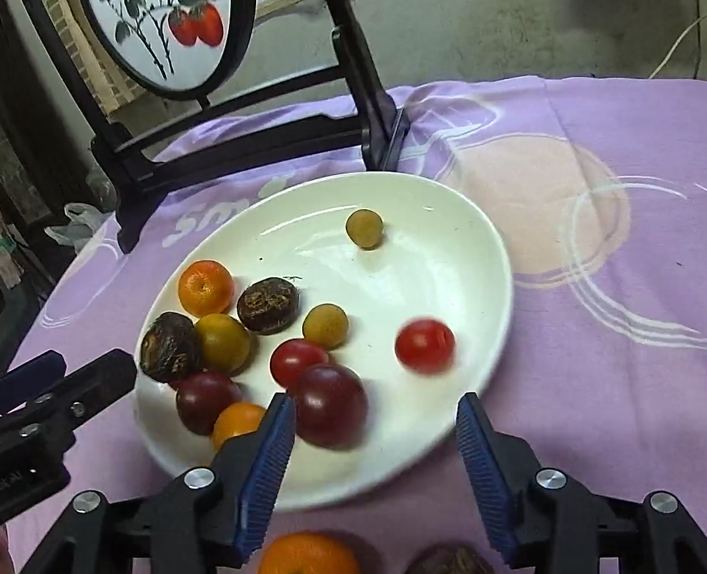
> How far into the scene is point [642, 185], counting from the camera? Tell me briefly.
The distance between the lens and point [642, 185] is 232 mm.
> At what distance from the camera does point [531, 175] appear? Tell me briefly.
From where the picture was taken, point [531, 175] is about 276 mm away.
> Depth of point [344, 151] from the viewer? Tell me briefly.
The distance between the lens and point [344, 151] is 400 mm.
> Estimate how far from the lens point [677, 237] is. Tell me briefly.
From where the picture was taken, point [677, 237] is about 196 mm away.
> Looking at this photo, is point [320, 205] or point [429, 226] farther from where the picture was taken? Tell me briefly.
Comparing how far point [320, 205] and point [429, 226] are from the camera, the farther is point [320, 205].
> What is the distance between point [677, 237] and point [531, 175], measured point to point? Tell me briefly.
distance from point [677, 237] to point [531, 175] is roughly 121 mm
> Can you tell if point [58, 252] is more than 3000 mm away from the camera?
No.
